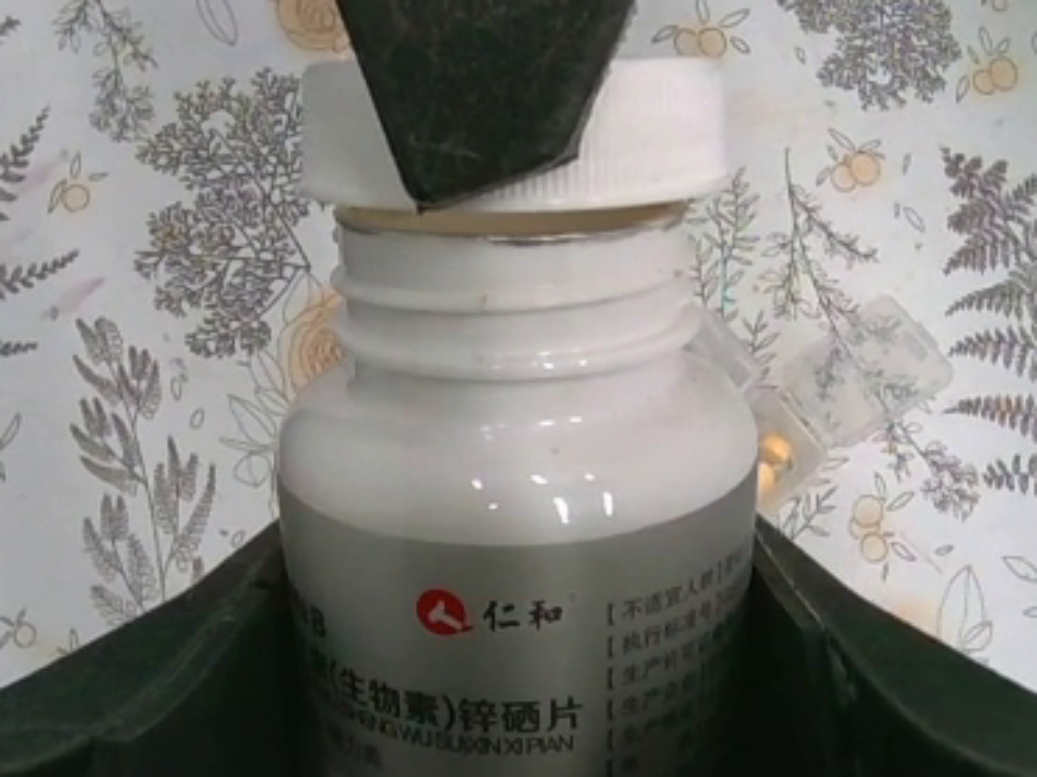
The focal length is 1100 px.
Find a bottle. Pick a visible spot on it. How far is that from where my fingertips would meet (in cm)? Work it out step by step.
Where the fingertips would meet: at (527, 531), depth ≈ 14.9 cm
Bottle: at (515, 482), depth ≈ 9.5 cm
Ahead = object depth - fingertip depth = 9.5 - 14.9 = -5.4 cm
Right of the fingertips ≈ -0.1 cm
Down from the fingertips ≈ -1.1 cm
Total distance = √(ahead² + right² + down²) = √((-5.4)² + (-0.1)² + (-1.1)²) = 5.5 cm
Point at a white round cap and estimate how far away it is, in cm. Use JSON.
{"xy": [652, 141], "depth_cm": 9.1}
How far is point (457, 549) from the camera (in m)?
0.095
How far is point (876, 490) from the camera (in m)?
0.319
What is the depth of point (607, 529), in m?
0.095
